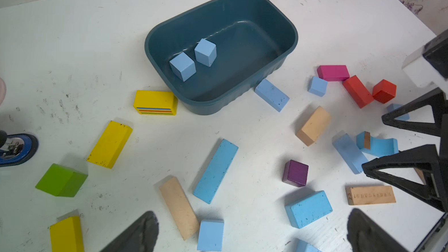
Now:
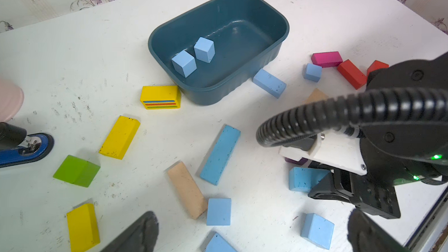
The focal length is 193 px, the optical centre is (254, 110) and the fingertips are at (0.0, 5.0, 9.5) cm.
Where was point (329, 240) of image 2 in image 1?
out of view
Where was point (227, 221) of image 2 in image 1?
[218, 246]
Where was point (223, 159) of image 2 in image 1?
[218, 177]
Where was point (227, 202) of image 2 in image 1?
[219, 224]
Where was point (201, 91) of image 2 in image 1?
[199, 105]
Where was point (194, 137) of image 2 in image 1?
[188, 149]
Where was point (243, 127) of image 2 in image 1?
[241, 142]
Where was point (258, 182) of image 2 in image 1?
[253, 202]
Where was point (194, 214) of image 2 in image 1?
[185, 234]
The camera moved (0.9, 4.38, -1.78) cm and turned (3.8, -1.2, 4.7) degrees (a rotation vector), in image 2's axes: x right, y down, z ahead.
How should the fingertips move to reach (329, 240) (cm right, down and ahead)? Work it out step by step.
Same point in image 1: out of view, so can't triangulate
Depth by eye ~ 24.4 cm
Right of the camera ~ 9.6 cm
Down from the camera ~ 15.4 cm
From the fingertips = (right, down, depth) - fingertips = (9.6, 15.4, 24.4) - (0.0, 5.0, 9.5) = (9.6, 10.4, 14.9) cm
Is that point where the fingertips would close? no
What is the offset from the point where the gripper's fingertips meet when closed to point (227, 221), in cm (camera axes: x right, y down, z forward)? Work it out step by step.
Same point in image 1: (218, 246)
Lens distortion: small
With the camera's turn undone = (218, 246) rotated by (-3.8, 1.2, -4.7) degrees = (233, 268)
Shift in y = 268 - 221 = 47 px
Pixels from centre = 268 - 110 = 158 px
Depth = (focal length * move down - pixels from centre * move ahead) / shift = (193 * 4.38 - 158 * (-1.78)) / 47 = (845.34 - (-281.24)) / 47 = 1126.58 / 47 = 24.0 cm
Right of the camera ~ -3.3 cm
Down from the camera ~ 13.0 cm
From the fingertips = (right, down, depth) - fingertips = (-3.3, 13.0, 24.0) - (0.0, 5.0, 9.5) = (-3.3, 8.0, 14.5) cm
Is that point where the fingertips would close? no
